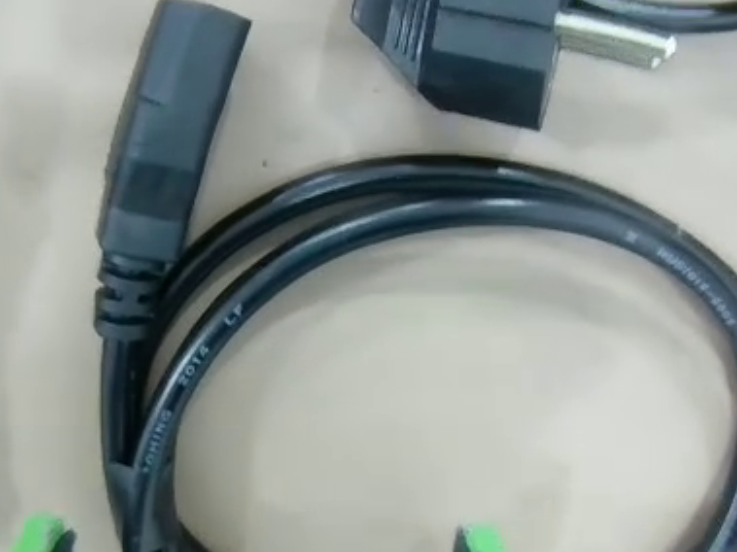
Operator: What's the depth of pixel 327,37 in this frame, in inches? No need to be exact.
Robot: Approximately 5 in.
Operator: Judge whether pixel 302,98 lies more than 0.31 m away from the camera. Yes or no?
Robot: no
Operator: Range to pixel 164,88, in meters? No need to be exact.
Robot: Roughly 0.11 m.
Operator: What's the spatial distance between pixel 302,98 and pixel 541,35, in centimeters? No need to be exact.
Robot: Roughly 5 cm in a straight line.
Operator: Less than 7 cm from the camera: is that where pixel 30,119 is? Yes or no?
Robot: no
